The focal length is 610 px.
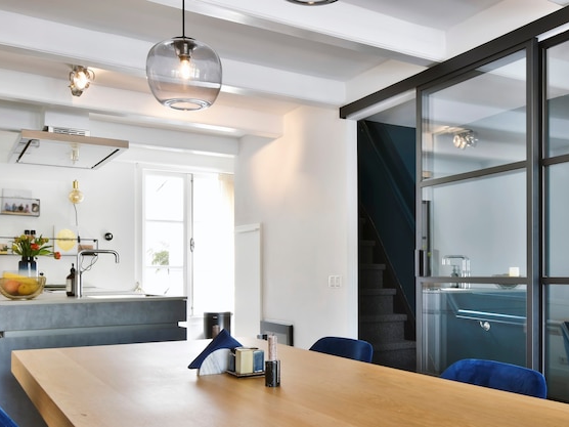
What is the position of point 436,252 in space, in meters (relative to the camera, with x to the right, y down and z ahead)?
(1.05, 0.27, 4.19)

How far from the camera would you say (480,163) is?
388cm

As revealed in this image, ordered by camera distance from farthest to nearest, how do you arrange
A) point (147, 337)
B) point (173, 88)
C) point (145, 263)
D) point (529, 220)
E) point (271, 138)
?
point (145, 263) → point (271, 138) → point (147, 337) → point (529, 220) → point (173, 88)

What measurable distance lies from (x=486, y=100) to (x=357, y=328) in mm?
2301

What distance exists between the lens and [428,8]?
3.77m

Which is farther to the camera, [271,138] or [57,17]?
[271,138]

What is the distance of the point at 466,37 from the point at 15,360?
3.24m

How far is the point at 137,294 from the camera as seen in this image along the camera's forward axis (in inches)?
188

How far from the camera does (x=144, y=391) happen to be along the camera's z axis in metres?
1.81

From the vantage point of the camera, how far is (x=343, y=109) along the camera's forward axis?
17.6ft

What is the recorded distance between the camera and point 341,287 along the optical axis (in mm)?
5314

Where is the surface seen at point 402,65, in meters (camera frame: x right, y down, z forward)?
(0.89, -1.12, 4.57)

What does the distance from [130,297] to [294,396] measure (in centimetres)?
259

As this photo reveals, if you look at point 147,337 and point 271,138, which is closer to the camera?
point 147,337

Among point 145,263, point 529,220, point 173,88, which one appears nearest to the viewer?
point 173,88

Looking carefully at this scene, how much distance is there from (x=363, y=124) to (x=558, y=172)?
2.70 metres

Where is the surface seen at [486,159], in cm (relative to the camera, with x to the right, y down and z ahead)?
(127, -34, 383)

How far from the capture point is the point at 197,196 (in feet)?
28.9

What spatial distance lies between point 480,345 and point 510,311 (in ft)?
1.12

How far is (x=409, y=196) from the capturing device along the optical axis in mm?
6565

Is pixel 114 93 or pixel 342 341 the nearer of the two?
pixel 342 341

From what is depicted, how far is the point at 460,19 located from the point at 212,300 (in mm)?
6007

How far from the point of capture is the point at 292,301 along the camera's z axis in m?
6.06
